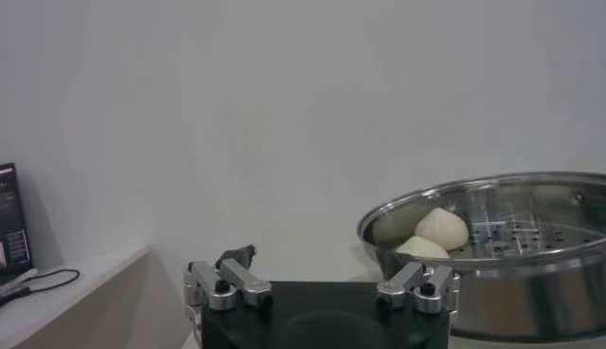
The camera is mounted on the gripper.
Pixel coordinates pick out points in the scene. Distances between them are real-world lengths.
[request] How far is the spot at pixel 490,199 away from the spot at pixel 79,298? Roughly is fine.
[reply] Just about 69 cm.
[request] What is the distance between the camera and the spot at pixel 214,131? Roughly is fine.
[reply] I'd estimate 69 cm.
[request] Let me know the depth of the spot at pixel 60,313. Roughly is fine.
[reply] Somewhere near 48 cm.
